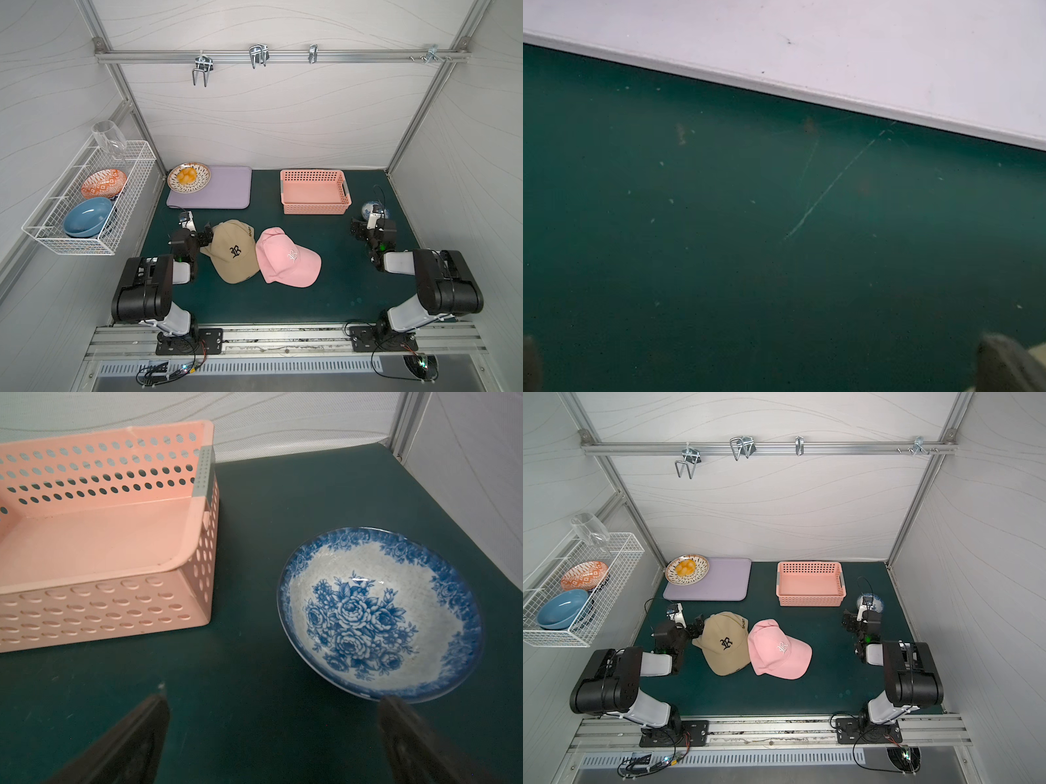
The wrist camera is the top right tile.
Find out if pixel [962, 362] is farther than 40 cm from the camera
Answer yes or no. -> No
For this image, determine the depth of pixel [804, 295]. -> ~18.2 cm
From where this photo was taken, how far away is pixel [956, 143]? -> ~23.5 cm
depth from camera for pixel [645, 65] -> ~20.9 cm
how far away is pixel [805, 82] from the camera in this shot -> ~23.2 cm
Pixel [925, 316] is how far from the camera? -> ~18.8 cm
